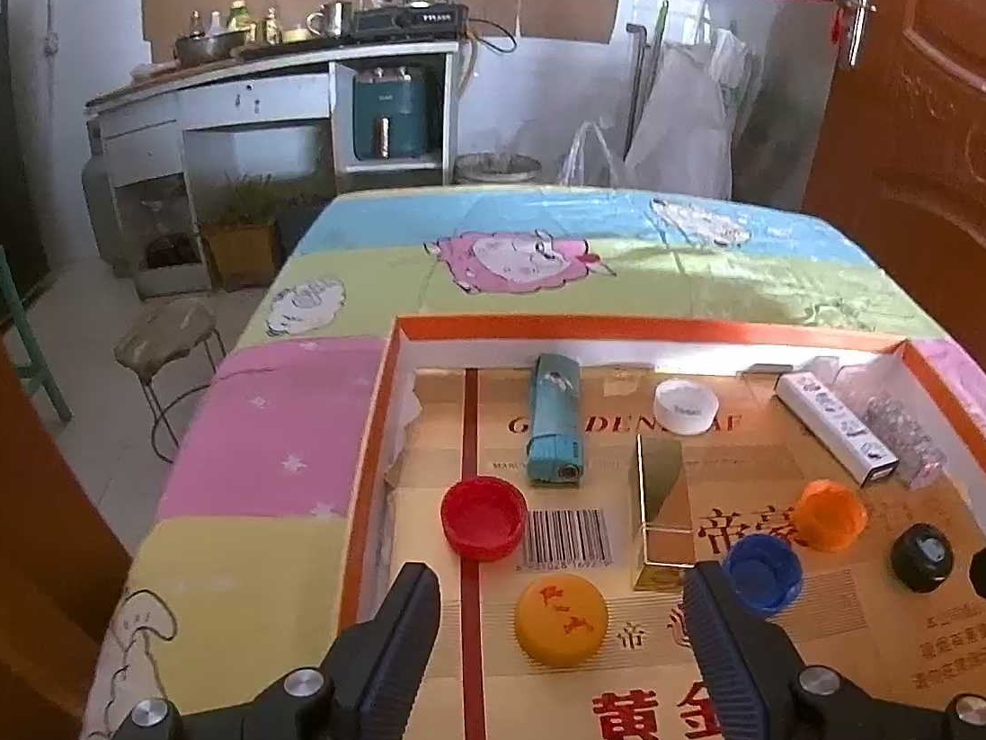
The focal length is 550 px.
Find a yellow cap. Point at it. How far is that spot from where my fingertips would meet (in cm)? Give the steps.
Where the fingertips would meet: at (565, 575), depth ~ 13.1 cm
Yellow cap: at (562, 623), depth ~ 16.4 cm
Forward = object depth - fingertip depth = 16.4 - 13.1 = 3.3 cm
Right of the fingertips ~ -0.1 cm
Down from the fingertips ~ 2.5 cm
Distance = sqrt(forward**2 + right**2 + down**2) = sqrt(3.3**2 + (-0.1)**2 + 2.5**2) = 4.1 cm
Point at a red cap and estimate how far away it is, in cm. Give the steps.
Position in the image: (482, 517)
Edges: (440, 519), (528, 519)
Apparent size = 528 - 440 = 88 px
True size ~ 3.1 cm
Distance from the camera = focal length * true size / apparent size = 550 * 3.1 / 88 = 19.4 cm
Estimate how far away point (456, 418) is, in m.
0.249
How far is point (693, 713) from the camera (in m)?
0.158
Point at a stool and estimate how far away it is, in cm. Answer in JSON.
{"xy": [167, 341], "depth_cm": 89.7}
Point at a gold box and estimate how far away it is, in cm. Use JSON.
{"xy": [663, 512], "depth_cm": 19.0}
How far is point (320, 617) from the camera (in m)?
0.171
